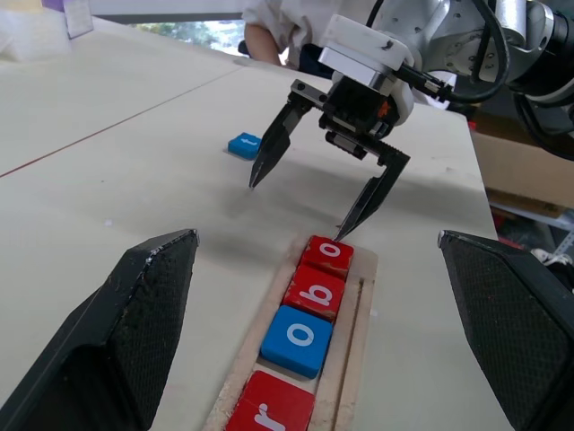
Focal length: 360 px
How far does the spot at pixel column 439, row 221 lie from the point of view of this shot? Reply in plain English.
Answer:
The spot at pixel column 439, row 221 has a depth from the camera of 32.8 cm.
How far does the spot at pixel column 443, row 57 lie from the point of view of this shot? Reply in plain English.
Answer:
The spot at pixel column 443, row 57 has a depth from the camera of 26.7 cm.
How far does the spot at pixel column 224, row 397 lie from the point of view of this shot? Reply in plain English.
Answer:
The spot at pixel column 224, row 397 has a depth from the camera of 16.4 cm.
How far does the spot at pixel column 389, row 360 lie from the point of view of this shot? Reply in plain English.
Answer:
The spot at pixel column 389, row 360 has a depth from the camera of 19.9 cm.
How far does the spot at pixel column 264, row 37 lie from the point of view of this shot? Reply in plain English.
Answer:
The spot at pixel column 264, row 37 has a depth from the camera of 88.9 cm.
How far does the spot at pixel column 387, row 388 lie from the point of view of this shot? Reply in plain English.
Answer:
The spot at pixel column 387, row 388 has a depth from the camera of 18.4 cm.
